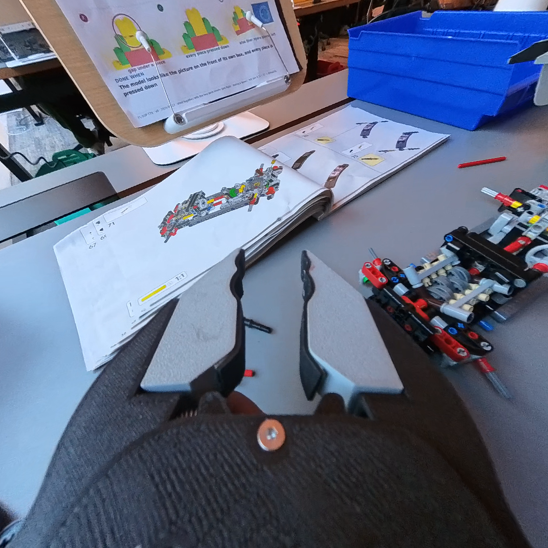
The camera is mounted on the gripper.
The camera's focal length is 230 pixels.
Input: Compute the depth of the small black pin at (x=258, y=326) in camera coordinates. Answer in millimetres.
Output: 187
Input: For this photo, is the part-built model at (x=440, y=296) or the open booklet at (x=177, y=224) closer to the camera?
Output: part-built model
Input: What distance separates pixel (x=154, y=397) from the camera, in millimetres?
Output: 61
Input: Depth estimate for pixel (x=0, y=525), please. Answer in millimetres.
Output: 130
Input: Range to pixel (x=285, y=455), in millimetres?
Output: 47
Input: Which of these two is further from the camera: pixel (x=47, y=354), pixel (x=234, y=367)?
Output: pixel (x=47, y=354)
